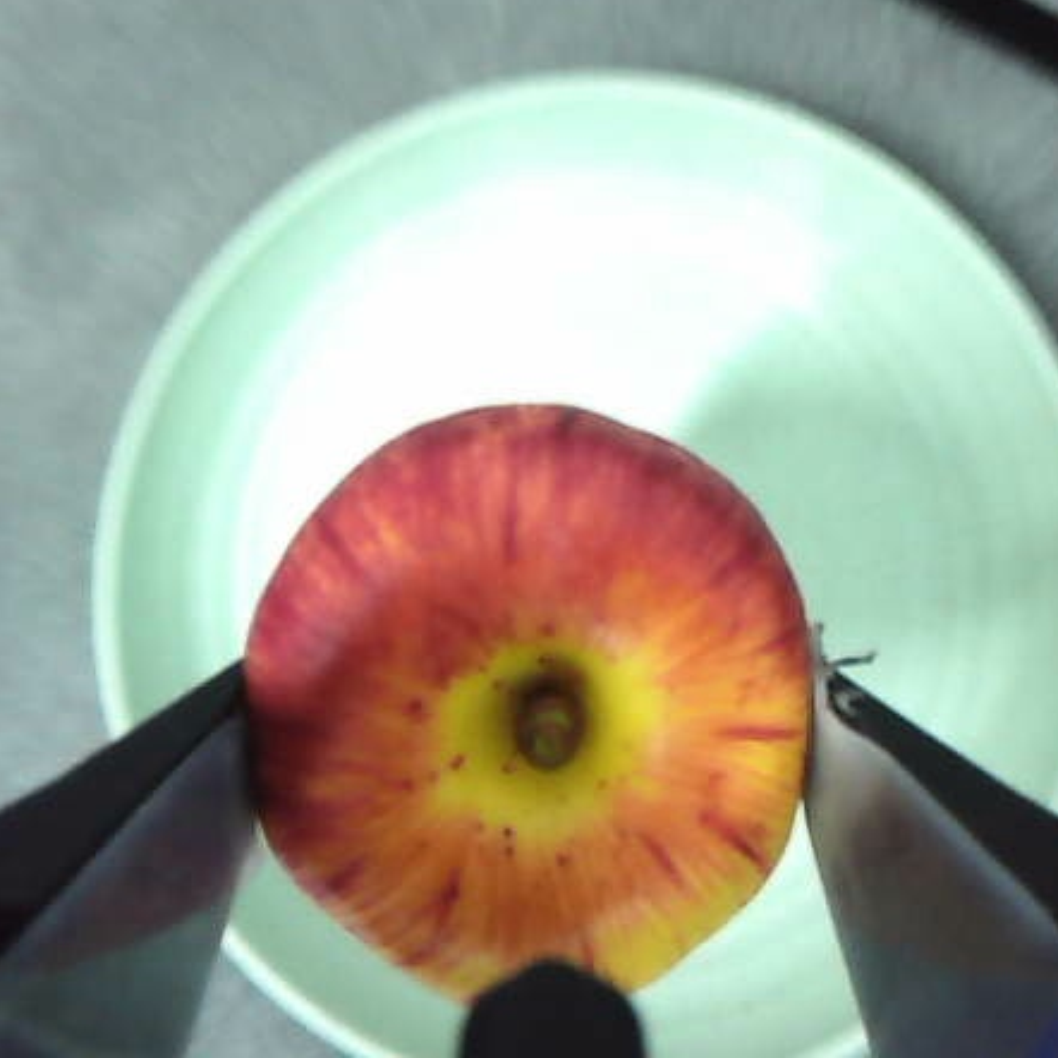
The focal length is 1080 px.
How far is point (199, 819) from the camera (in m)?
0.106
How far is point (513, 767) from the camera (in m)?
0.116
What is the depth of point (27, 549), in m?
0.269
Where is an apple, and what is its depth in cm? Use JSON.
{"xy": [530, 649], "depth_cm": 11.4}
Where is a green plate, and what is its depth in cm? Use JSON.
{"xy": [678, 257], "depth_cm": 23.1}
